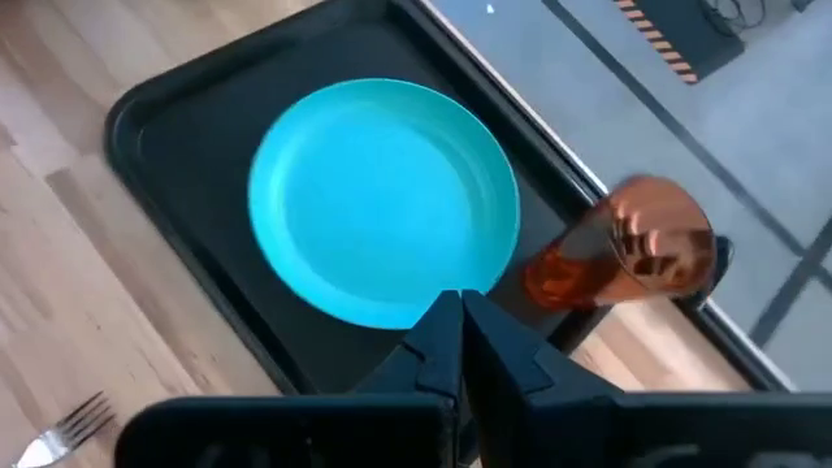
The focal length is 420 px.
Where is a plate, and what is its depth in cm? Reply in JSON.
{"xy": [385, 200], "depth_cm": 42.3}
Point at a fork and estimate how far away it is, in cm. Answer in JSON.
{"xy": [76, 428], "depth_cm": 31.7}
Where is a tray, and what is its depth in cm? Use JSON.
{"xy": [189, 122], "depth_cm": 41.3}
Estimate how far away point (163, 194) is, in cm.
38.4
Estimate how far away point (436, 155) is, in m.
0.45
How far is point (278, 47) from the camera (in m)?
0.46
